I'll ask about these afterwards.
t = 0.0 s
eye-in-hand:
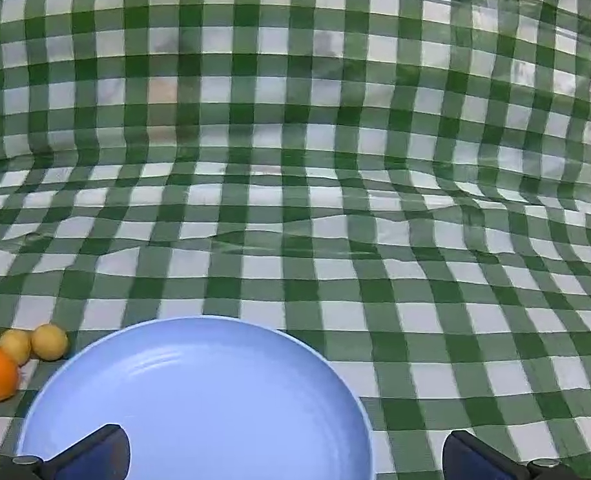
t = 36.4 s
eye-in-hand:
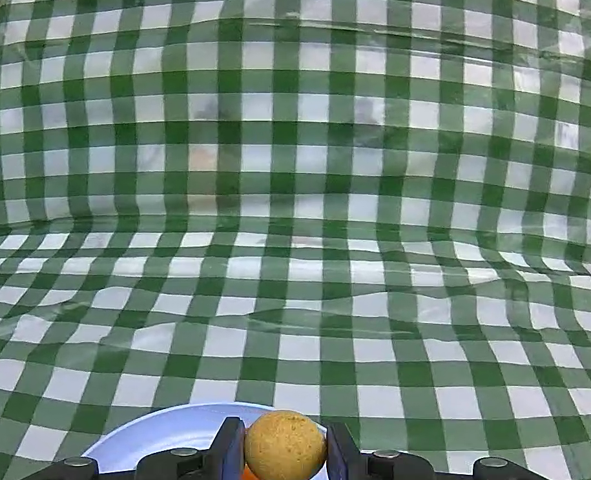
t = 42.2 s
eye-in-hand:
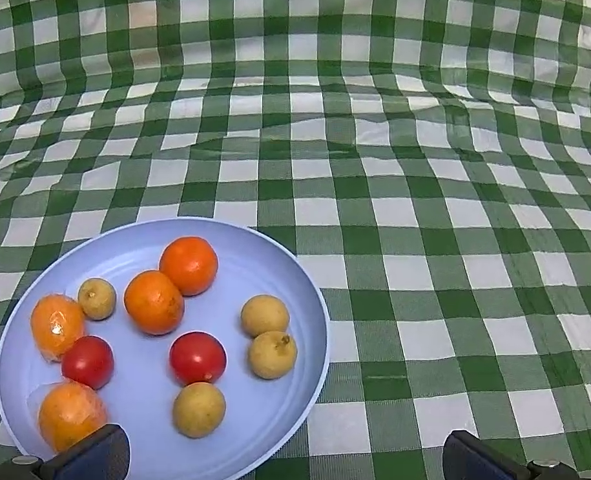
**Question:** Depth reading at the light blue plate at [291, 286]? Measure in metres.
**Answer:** 0.298m.

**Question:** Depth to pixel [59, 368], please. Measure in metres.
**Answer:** 0.260m.

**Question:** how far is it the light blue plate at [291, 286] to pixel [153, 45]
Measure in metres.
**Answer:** 0.383m.

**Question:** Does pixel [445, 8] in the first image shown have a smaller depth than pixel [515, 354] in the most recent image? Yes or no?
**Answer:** No.

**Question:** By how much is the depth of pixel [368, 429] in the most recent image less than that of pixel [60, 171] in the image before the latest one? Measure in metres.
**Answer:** 0.294m.

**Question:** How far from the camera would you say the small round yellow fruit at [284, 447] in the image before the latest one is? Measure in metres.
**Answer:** 0.126m.

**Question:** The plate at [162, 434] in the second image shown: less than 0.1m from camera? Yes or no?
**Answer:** No.

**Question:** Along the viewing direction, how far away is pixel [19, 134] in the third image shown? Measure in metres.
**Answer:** 0.471m.

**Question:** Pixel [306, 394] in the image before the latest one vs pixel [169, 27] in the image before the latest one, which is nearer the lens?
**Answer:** Pixel [306, 394] in the image before the latest one.

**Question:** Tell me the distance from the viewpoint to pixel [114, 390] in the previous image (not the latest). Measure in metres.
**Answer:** 0.337m.

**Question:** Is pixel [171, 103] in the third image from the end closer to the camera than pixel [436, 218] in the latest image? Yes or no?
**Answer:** No.

